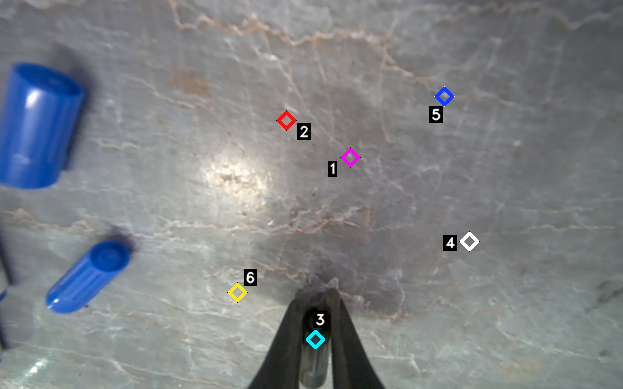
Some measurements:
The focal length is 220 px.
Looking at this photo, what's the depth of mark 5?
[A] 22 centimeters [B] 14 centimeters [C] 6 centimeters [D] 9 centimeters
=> [C]
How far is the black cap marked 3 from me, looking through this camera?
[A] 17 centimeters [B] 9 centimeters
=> [B]
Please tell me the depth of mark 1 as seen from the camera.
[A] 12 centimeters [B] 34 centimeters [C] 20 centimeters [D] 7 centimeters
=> [D]
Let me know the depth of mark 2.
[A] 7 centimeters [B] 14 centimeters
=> [A]
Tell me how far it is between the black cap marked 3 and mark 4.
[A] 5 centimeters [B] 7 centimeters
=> [B]
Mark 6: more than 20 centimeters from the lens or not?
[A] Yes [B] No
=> [B]
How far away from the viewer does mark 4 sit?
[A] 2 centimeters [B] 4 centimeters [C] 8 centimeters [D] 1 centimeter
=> [C]
